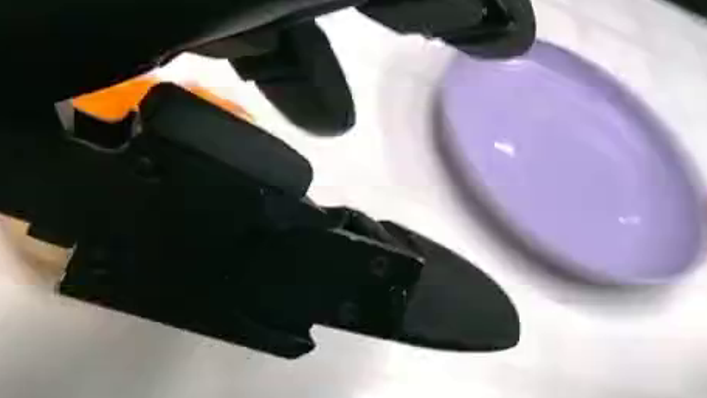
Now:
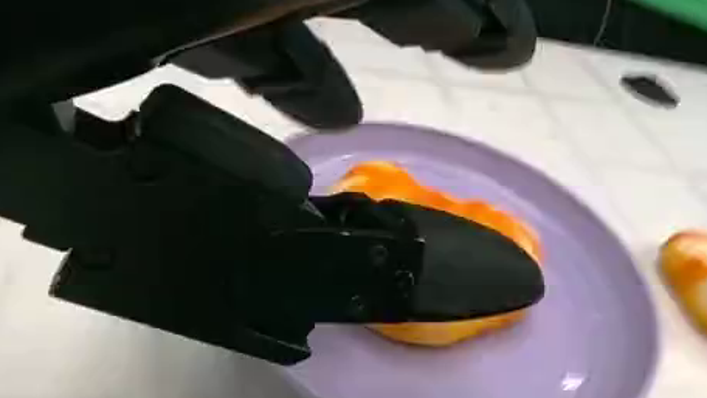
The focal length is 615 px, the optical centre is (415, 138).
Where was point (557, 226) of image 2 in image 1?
[651, 154]
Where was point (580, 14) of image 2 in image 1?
out of view
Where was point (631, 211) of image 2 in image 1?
[705, 162]
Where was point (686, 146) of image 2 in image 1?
out of view
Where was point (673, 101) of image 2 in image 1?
out of view
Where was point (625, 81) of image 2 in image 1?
out of view
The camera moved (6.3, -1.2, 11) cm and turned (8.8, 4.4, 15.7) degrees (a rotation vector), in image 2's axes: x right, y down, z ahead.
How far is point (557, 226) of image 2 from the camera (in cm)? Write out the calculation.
In image 1: (651, 154)
Lens distortion: small
Corrected for the turn = (651, 154) rotated by (-8.8, -4.4, -15.7) degrees = (609, 189)
Parallax in x = 609 − 557 = 52 px
Pixels from centre = 609 − 415 = 194 px
Depth = (focal length × move right − pixels from centre × move ahead) / parallax = (615 × 6.3 − 194 × 11) / 52 = (3874.5 − 2134) / 52 = 1740.5 / 52 = 33.5 cm
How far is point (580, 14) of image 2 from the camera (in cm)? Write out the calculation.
In image 1: out of view, so can't triangulate
Depth by eye ≈ 62.3 cm
